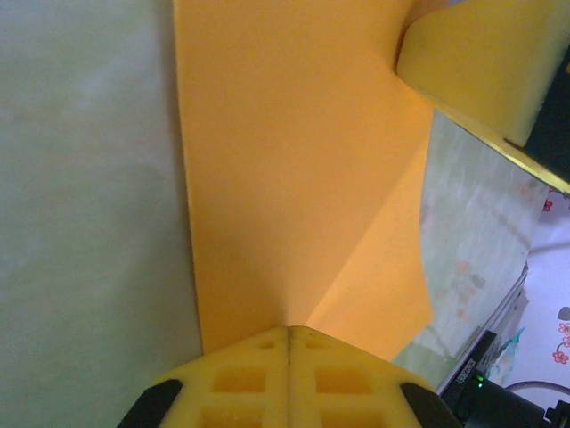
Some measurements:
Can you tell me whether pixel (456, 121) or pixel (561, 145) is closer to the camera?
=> pixel (561, 145)
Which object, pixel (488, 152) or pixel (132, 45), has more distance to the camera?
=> pixel (488, 152)
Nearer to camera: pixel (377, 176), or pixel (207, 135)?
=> pixel (207, 135)
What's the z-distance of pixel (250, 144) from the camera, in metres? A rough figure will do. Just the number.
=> 0.07
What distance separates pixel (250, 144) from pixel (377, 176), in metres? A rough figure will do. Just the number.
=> 0.05
